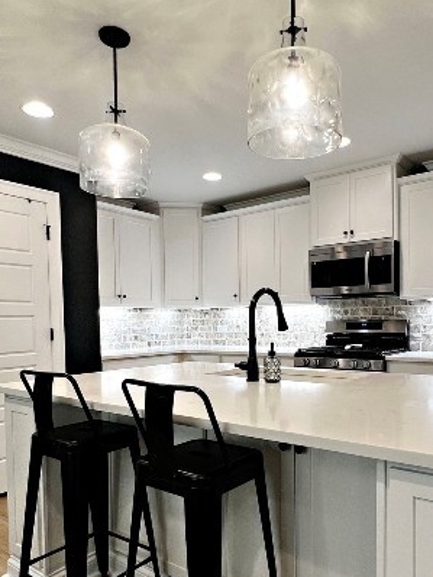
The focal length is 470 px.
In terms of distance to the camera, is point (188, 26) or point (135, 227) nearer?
point (188, 26)

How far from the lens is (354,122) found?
10.8 ft

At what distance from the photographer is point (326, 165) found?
420 cm

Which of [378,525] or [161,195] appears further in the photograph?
[161,195]

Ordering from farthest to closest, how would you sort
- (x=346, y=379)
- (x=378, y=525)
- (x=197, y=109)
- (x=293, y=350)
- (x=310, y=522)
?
(x=293, y=350), (x=197, y=109), (x=346, y=379), (x=310, y=522), (x=378, y=525)

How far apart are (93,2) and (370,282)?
9.23ft

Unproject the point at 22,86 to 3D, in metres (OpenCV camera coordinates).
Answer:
(-1.07, -1.12, 2.92)

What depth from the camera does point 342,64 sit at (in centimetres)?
258

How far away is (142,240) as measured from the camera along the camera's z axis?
528cm

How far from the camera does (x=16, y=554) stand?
225 centimetres

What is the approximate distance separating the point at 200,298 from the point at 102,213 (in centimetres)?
140

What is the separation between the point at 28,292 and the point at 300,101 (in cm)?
281

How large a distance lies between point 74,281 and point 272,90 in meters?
2.94

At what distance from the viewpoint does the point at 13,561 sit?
7.46 ft

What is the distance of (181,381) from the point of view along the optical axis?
2.20m

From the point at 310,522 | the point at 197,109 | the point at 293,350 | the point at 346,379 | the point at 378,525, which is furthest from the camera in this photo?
the point at 293,350

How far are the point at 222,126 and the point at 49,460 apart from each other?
2.42m

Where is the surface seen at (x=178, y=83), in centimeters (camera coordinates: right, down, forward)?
(-19, -113, 281)

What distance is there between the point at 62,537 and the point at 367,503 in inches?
58.3

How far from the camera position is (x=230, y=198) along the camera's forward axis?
17.9 feet

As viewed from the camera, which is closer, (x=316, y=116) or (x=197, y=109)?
(x=316, y=116)

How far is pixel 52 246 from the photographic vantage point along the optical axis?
3.96m

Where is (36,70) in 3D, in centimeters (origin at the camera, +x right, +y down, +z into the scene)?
(-92, -113, 272)
